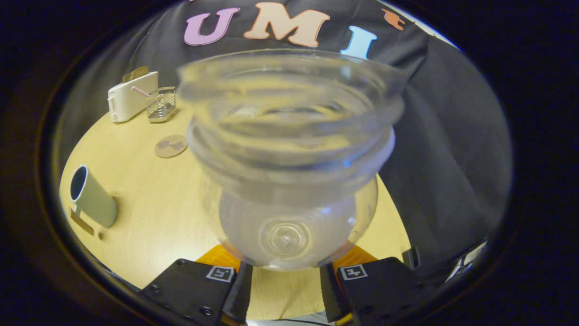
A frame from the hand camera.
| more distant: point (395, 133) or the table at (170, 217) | point (395, 133) |
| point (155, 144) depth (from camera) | 29.3 cm |
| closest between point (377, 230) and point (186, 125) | point (377, 230) |
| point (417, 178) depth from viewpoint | 60.2 cm |
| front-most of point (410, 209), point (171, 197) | point (171, 197) |
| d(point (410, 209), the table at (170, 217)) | 98.2 cm |
